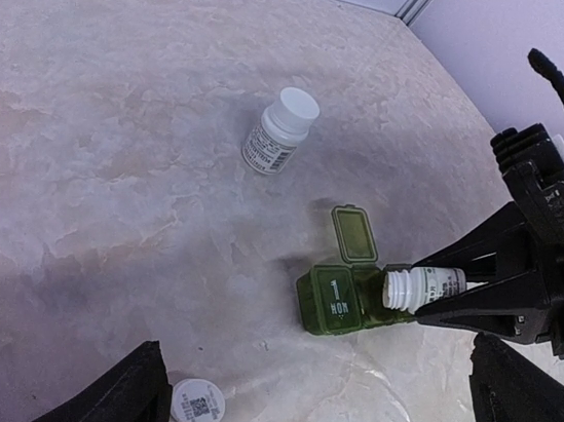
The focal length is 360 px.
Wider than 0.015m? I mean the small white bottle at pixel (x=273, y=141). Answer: yes
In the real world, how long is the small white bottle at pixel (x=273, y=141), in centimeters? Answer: I'd guess 6.4cm.
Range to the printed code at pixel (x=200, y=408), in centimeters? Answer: That's 13.9cm.
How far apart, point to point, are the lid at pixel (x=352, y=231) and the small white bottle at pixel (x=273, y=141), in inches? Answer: Roughly 3.1in.
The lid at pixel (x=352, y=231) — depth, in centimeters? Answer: Estimated at 23.9cm.
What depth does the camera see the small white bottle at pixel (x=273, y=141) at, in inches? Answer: It's about 9.1in away.
